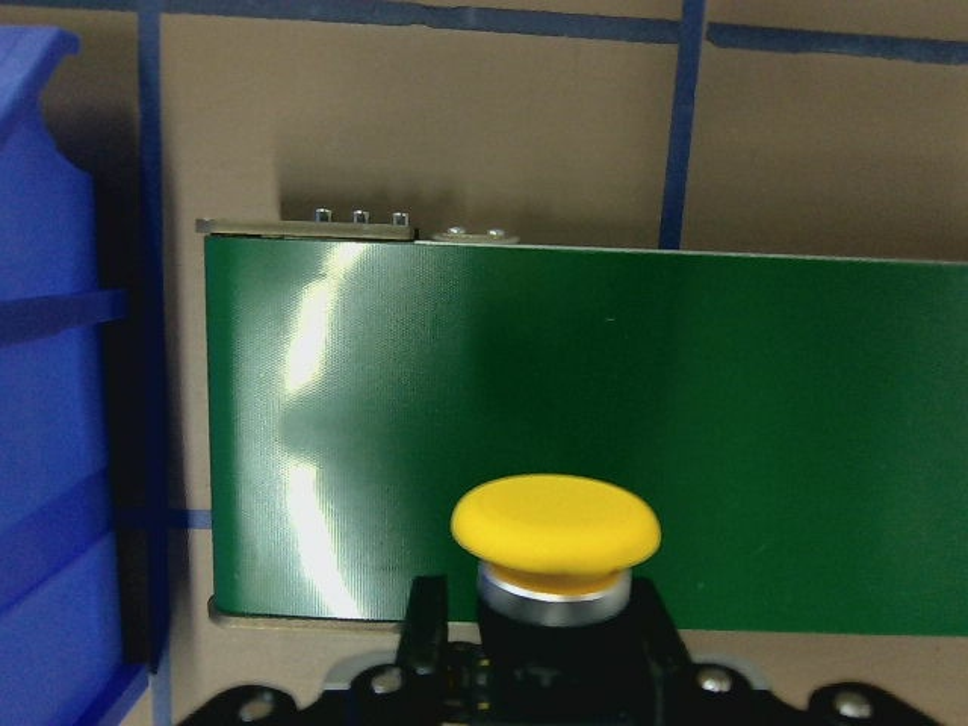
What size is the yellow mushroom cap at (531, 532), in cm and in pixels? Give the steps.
Physical size ≈ 4.3 cm
Edges: (452, 532), (660, 532)
Apparent size = 660 - 452 = 208 px
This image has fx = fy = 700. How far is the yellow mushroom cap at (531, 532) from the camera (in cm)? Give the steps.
Distance = focal length * physical size / apparent size = 700 * 4.3 / 208 = 14.5 cm
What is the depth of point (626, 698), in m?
0.108
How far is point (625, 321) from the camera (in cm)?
26.3
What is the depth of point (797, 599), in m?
0.282
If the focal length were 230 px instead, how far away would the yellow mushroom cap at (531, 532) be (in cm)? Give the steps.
Distance = focal length * physical size / apparent size = 230 * 4.3 / 208 = 4.8 cm
